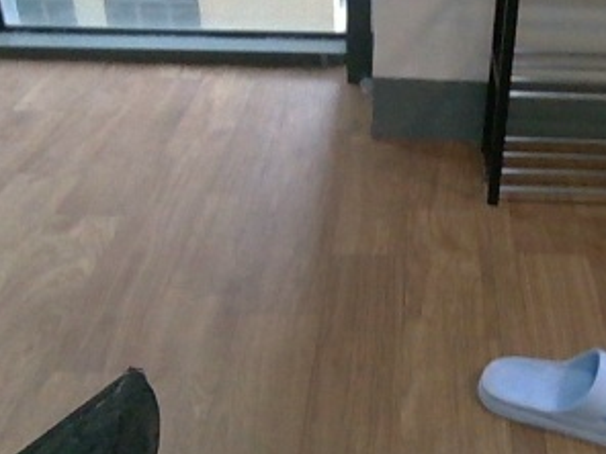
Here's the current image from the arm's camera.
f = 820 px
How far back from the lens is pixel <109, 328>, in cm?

101.8

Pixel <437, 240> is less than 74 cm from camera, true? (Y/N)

N

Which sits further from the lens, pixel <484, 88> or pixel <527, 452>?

pixel <484, 88>

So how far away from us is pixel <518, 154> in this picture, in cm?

134.4

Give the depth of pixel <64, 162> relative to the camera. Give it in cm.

142.5

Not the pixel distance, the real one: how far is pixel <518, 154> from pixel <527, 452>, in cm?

66.1

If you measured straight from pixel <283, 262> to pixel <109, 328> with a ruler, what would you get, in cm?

24.0

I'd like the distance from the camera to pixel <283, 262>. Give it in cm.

111.8

